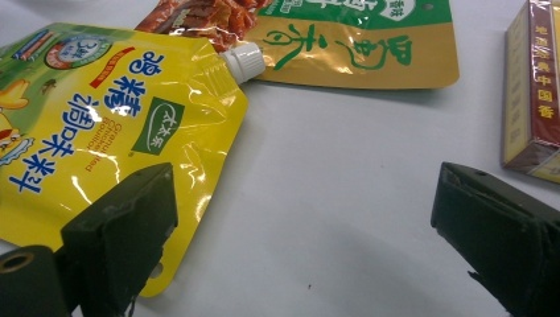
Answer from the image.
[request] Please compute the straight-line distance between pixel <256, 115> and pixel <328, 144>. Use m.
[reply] Estimated: 0.048 m.
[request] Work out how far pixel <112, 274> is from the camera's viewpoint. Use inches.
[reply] Maybe 2.4 in.
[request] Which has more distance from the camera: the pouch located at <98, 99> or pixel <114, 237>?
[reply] The pouch located at <98, 99> is the more distant one.
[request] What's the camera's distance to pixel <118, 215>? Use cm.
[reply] About 6.3 cm.
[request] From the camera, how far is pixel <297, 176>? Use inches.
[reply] Roughly 6.0 in from the viewpoint.
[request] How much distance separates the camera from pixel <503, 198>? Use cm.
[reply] Its depth is about 6.8 cm.
